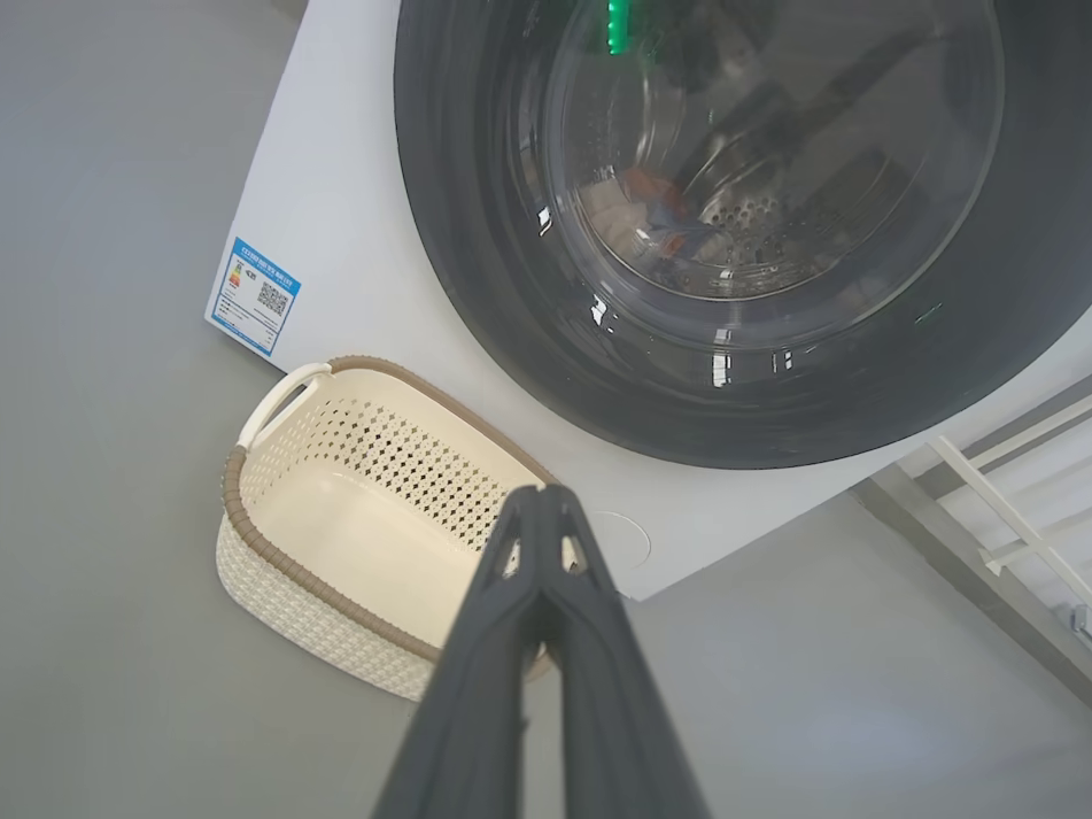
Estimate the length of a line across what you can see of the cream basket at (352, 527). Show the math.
Real size ≈ 23.5 cm
Edges: (285, 636), (438, 390)
Size in pixels = √((438 - 285)² + (636 - 390)²) = 290 px
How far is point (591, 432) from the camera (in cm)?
48.9
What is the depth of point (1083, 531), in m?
1.404
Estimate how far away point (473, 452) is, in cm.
55.2
